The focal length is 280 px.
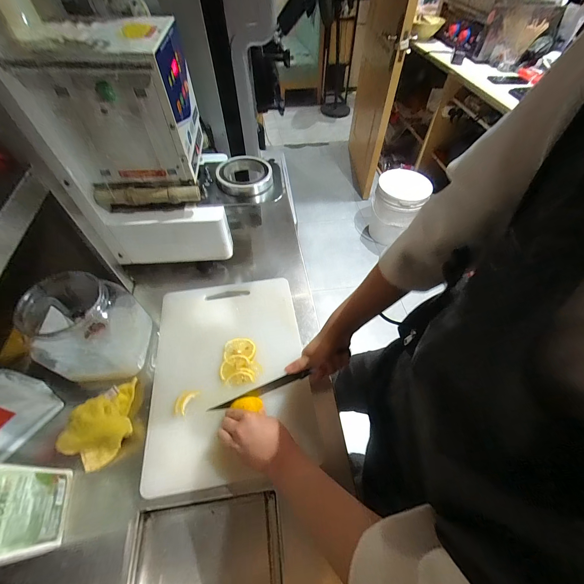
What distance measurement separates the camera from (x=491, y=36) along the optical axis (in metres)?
1.819

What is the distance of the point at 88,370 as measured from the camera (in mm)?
517

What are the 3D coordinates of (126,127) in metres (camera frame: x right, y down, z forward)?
(-0.256, -0.255, 0.430)

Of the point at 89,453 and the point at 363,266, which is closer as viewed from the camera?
the point at 89,453

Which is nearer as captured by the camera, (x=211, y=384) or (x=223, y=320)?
(x=211, y=384)

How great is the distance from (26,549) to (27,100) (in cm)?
59.7

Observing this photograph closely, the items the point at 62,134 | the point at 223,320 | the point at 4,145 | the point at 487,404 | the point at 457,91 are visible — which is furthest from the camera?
the point at 457,91

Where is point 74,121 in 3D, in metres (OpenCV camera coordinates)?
(-0.329, -0.257, 0.420)

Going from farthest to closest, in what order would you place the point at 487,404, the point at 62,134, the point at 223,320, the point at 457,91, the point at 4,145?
1. the point at 457,91
2. the point at 223,320
3. the point at 62,134
4. the point at 4,145
5. the point at 487,404

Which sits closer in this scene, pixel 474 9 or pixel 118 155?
pixel 118 155

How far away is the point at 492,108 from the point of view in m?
1.693

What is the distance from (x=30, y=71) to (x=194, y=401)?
52.6 cm

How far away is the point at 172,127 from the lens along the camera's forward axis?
446mm

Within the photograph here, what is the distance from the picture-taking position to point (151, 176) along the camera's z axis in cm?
51.0

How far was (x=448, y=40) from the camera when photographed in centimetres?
197.4

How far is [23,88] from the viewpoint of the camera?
14.93 inches

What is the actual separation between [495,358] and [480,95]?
2302 mm

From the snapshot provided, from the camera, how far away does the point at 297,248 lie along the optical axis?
757mm

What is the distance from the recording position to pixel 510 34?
1.802 meters

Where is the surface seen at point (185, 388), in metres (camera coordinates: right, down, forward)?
(-0.194, 0.176, 0.506)

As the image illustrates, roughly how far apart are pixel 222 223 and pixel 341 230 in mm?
1811

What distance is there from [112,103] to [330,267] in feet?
5.399

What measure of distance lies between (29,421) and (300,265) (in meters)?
0.604
